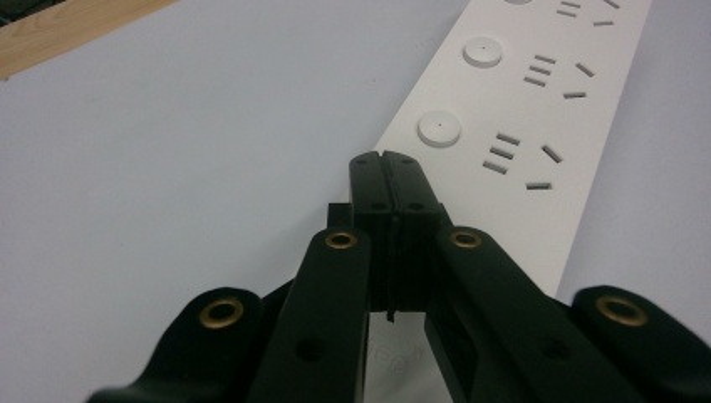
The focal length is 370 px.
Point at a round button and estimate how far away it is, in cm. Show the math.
Position in the image: (438, 126)
Edges: (418, 129), (460, 129)
Apparent span = 460 - 418 = 42 px
Actual span: about 1.4 cm
Distance = focal length * actual span / apparent span = 370 * 1.4 / 42 = 12.3 cm
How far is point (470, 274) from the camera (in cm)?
6.7
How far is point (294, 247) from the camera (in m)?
0.144
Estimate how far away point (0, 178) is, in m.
0.175
